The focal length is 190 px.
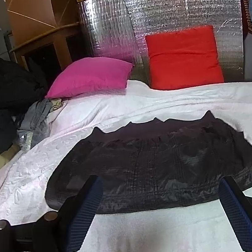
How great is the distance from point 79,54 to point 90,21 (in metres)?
0.237

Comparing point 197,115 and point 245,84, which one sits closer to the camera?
point 197,115

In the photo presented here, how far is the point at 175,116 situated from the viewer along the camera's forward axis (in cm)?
67.4

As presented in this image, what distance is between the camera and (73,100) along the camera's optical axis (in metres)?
0.918

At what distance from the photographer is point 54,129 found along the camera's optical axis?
89.6cm

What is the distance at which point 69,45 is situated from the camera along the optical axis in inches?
43.53

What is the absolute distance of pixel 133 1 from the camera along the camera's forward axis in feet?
3.254

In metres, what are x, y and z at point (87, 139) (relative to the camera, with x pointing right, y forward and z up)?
(-0.131, 0.627, -0.046)

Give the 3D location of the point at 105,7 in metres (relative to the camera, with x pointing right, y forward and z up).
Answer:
(-0.164, 1.045, 0.747)

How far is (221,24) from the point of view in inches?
36.75

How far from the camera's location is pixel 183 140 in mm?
458

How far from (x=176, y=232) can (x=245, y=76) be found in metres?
1.179

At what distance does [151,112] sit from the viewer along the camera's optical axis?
2.487 ft

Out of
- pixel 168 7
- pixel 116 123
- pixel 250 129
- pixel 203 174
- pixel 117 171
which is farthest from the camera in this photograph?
pixel 168 7

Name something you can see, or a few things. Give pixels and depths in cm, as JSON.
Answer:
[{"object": "red cushion", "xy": [183, 59], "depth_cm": 97.3}, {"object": "silver foil panel", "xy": [187, 3], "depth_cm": 92.8}, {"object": "pink pillow", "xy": [90, 77], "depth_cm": 83.9}]

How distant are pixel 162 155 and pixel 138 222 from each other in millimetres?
165

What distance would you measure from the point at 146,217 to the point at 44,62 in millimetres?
1097

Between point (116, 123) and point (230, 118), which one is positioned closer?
point (230, 118)
